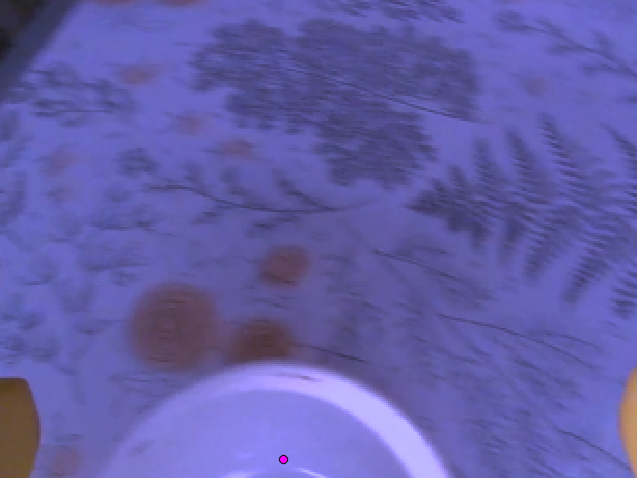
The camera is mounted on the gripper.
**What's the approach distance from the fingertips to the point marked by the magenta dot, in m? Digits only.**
0.083

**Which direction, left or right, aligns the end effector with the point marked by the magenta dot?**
left

